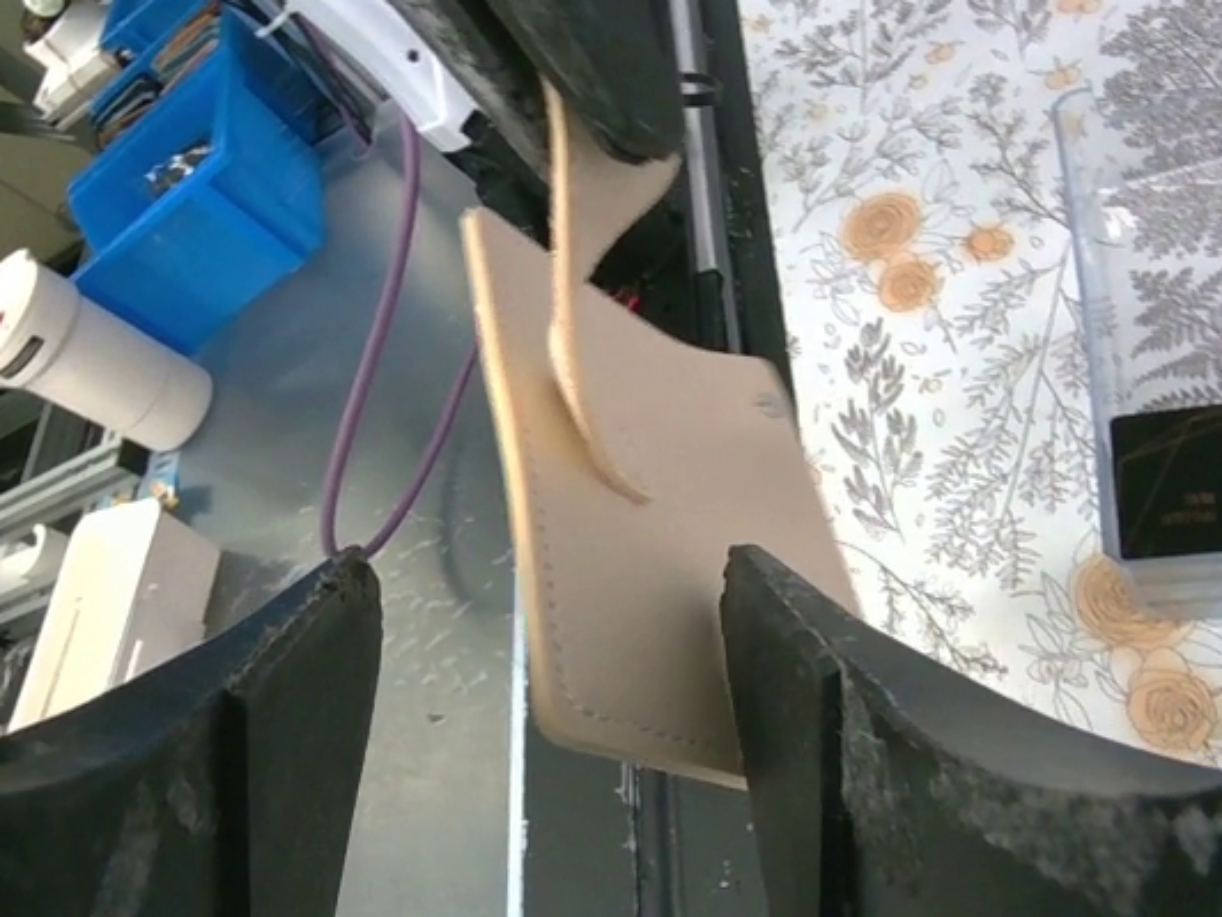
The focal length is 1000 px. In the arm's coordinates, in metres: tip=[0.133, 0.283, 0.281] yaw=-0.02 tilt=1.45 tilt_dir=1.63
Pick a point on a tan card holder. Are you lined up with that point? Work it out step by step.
Tan card holder: at (651, 456)
Where the gripper would land, going straight down: (1006, 837)
Offset right in the image ≈ 0.014 m (as if seen from straight overhead; perspective puts the point's pixel left of the landing spot)
Offset up in the image ≈ 0.017 m
Image right, in the arm's axes = (cos(yaw), sin(yaw)) = (cos(-0.02), sin(-0.02)) = (1.000, -0.020)
Image up, in the arm's axes = (-sin(yaw), cos(yaw)) = (0.020, 1.000)
Move = offset right × image right + offset up × image up = 0.014 × (1.000, -0.020) + 0.017 × (0.020, 1.000) = (0.014, 0.017) m
New position = tip + move = (0.133, 0.283) + (0.014, 0.017) = (0.147, 0.300) m
Distance to move = √(0.014² + 0.017²) = 0.022 m
Lined up (within 0.02 m)? 0.022 ≥ 0.02, so no
